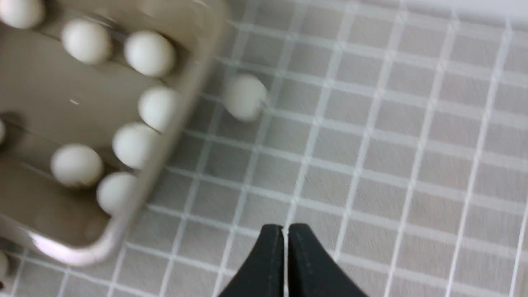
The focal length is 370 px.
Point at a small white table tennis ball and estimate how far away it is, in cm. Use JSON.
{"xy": [149, 50], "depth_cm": 34.8}
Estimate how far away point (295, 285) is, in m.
0.094
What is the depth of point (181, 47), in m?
0.365
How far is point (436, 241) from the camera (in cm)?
31.9
